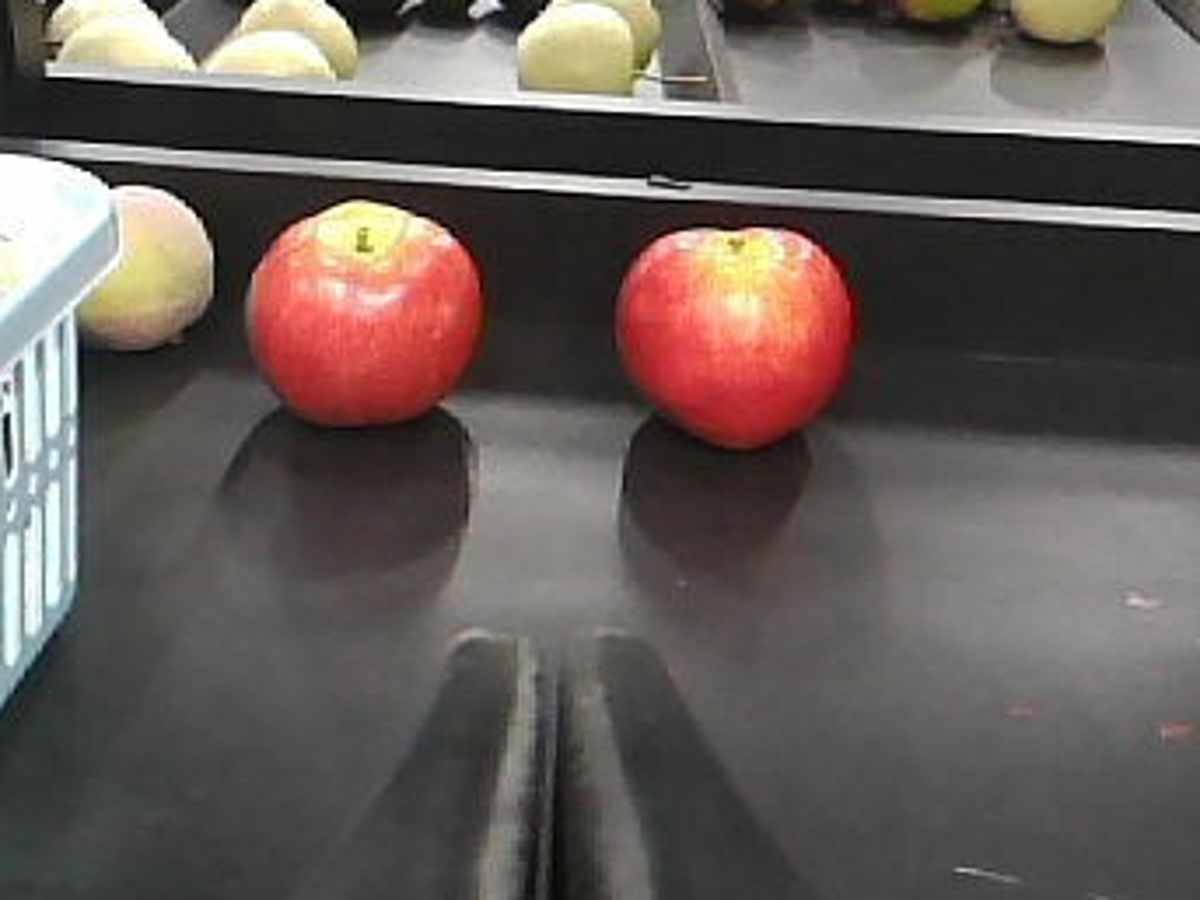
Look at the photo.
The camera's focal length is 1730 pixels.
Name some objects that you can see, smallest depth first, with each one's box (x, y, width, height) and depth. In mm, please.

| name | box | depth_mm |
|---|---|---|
| red apple | [616, 228, 241, 220] | 688 |
| red apple | [245, 200, 238, 227] | 688 |

